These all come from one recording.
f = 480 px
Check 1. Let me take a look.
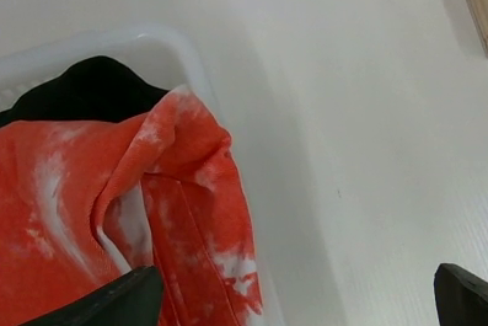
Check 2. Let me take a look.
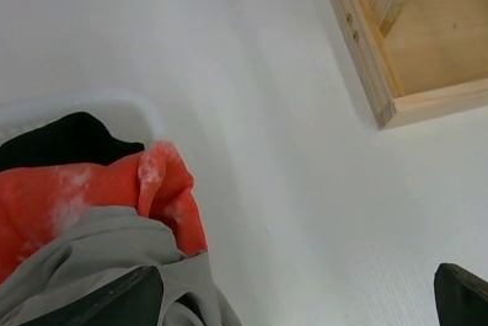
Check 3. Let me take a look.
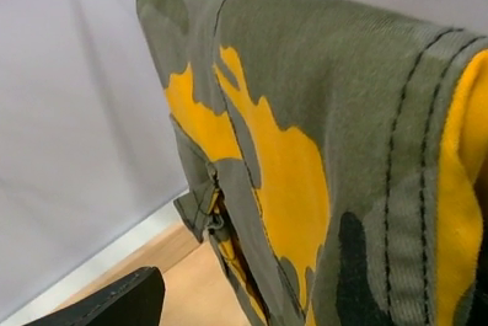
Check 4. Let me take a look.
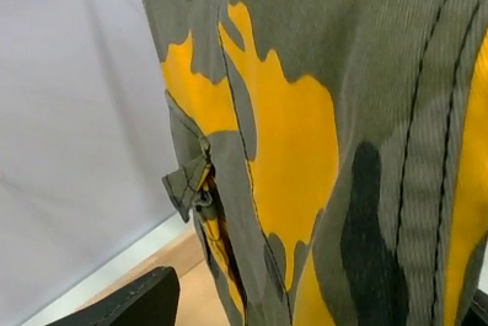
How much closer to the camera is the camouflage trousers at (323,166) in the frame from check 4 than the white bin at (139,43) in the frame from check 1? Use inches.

8.5 inches.

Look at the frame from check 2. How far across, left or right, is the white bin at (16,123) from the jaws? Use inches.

8.8 inches to the left.

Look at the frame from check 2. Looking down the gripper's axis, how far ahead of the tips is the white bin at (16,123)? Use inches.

8.6 inches.

